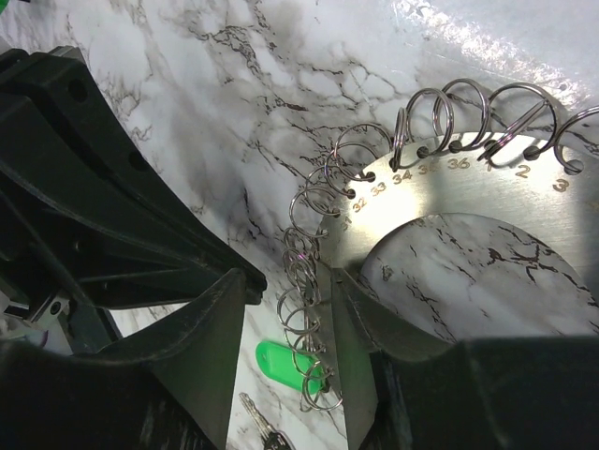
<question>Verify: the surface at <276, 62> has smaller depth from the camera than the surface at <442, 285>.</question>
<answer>No</answer>
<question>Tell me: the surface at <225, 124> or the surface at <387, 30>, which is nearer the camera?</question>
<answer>The surface at <387, 30></answer>
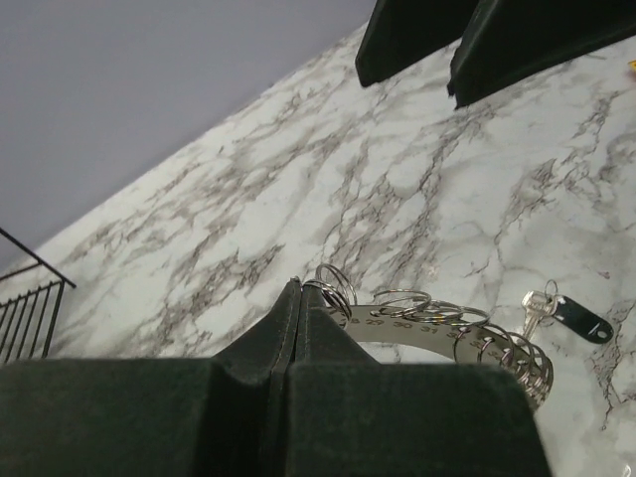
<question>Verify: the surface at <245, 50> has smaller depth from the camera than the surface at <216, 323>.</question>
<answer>No</answer>
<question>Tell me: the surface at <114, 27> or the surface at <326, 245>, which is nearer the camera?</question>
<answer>The surface at <326, 245></answer>
